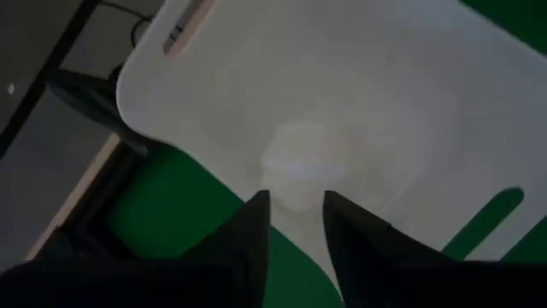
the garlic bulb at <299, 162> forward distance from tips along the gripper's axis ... 9.5 cm
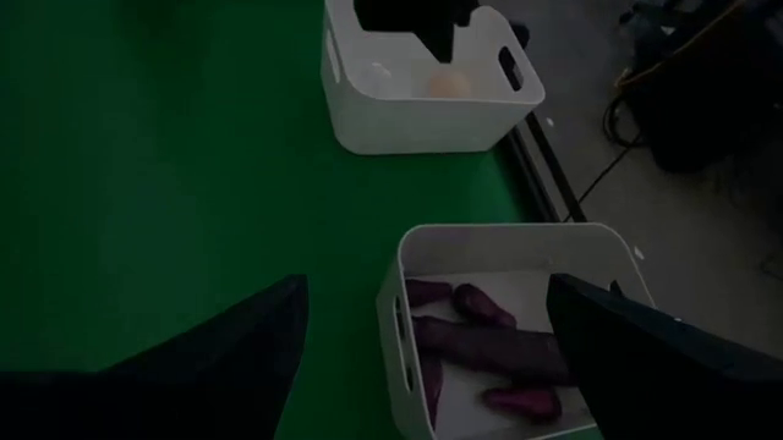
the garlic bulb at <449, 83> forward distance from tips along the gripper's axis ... 37.8 cm
